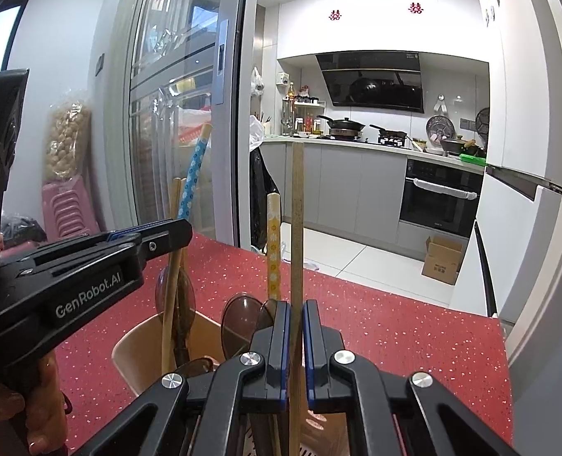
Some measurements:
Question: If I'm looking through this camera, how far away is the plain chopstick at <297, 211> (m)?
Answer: It's 0.13 meters away.

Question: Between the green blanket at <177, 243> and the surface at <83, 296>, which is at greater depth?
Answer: I can't see the green blanket here.

